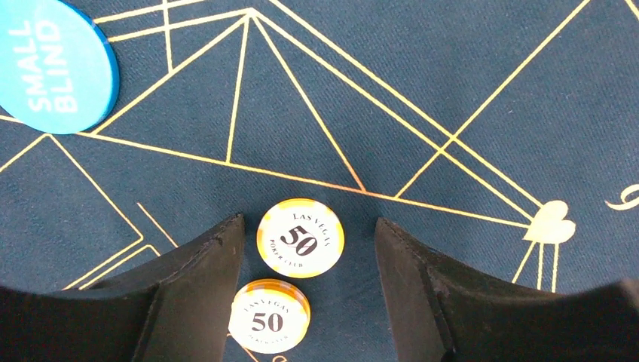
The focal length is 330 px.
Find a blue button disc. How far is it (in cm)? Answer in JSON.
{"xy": [59, 63], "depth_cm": 12.1}
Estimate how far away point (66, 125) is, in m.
0.129
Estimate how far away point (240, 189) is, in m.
0.143
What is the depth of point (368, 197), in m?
0.145
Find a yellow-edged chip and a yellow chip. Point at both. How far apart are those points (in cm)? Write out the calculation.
Yellow-edged chip: at (269, 322), depth ≈ 16.1 cm
Yellow chip: at (300, 231), depth ≈ 14.3 cm
Offset across the image ≈ 5.0 cm
Depth offset = 16.1 − 14.3 = 1.8 cm
Straight-line distance = √(offset across the image² + depth offset²) = √(5.0² + 1.8²) = 5.3 cm
